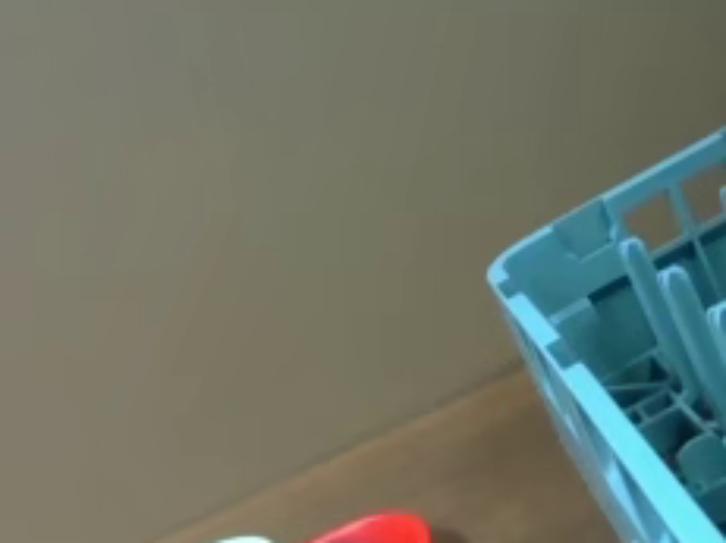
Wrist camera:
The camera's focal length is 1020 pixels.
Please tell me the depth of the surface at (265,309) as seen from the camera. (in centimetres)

62.4 centimeters.

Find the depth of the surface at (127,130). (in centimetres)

59.5 centimeters.

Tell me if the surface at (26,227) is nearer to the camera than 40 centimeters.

No.

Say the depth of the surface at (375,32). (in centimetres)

56.8 centimeters.

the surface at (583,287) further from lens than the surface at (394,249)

No.

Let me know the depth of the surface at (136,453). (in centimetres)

66.1 centimeters.

